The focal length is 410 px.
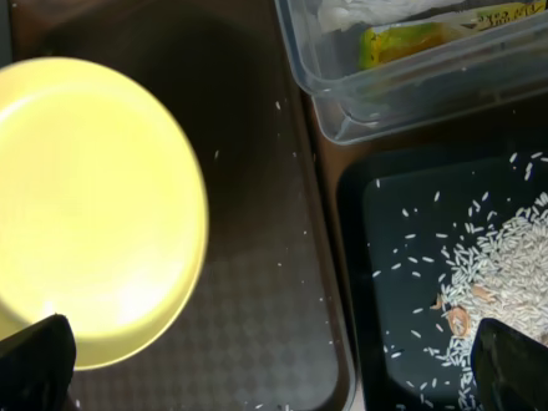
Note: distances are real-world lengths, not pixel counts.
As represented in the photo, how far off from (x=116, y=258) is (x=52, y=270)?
0.168ft

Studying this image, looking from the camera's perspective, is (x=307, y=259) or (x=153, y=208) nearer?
(x=153, y=208)

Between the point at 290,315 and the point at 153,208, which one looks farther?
the point at 290,315

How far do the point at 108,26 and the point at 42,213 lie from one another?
0.729 feet

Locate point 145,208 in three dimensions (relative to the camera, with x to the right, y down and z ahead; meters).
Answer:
(-0.083, 0.002, 0.259)

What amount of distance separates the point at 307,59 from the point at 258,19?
0.144 metres

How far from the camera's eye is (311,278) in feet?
0.998

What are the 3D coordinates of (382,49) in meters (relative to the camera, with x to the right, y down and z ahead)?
(0.074, -0.107, 0.276)

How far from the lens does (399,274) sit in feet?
0.925

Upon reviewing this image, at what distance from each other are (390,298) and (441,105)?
13.8cm

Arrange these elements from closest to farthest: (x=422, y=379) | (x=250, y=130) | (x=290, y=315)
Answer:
(x=422, y=379)
(x=290, y=315)
(x=250, y=130)

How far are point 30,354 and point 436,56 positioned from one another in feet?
0.649

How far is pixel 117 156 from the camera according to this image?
0.259m

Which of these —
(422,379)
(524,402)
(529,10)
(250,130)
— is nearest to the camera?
(524,402)

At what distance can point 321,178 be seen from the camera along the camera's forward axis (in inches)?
12.10

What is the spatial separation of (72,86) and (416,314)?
270 mm

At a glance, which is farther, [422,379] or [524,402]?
[422,379]

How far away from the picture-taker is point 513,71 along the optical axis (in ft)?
0.832

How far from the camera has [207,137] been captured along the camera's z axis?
34.7cm

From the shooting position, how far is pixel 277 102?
1.068 ft

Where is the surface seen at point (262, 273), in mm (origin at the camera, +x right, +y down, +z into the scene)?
(-9, 53, 319)

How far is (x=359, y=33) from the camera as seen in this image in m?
0.279

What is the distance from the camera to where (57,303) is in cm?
28.0
